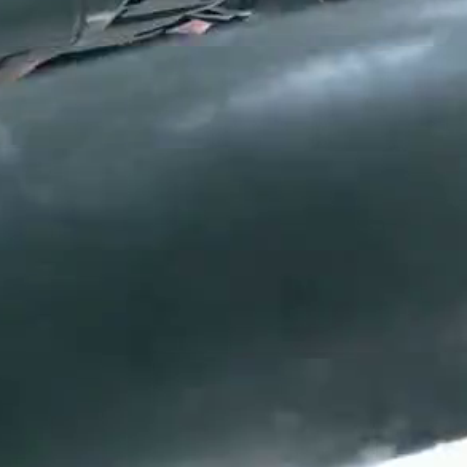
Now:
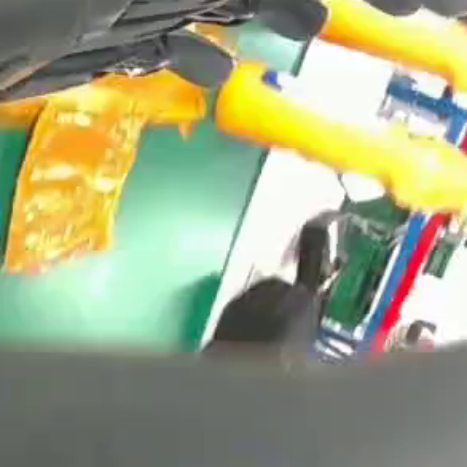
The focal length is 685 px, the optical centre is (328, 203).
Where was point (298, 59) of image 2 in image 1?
hidden
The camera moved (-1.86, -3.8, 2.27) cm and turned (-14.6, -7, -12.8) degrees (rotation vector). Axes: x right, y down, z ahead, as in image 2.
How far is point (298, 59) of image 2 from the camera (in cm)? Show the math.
Match in image 1: hidden, so can't triangulate
Estimated depth ≈ 82.4 cm
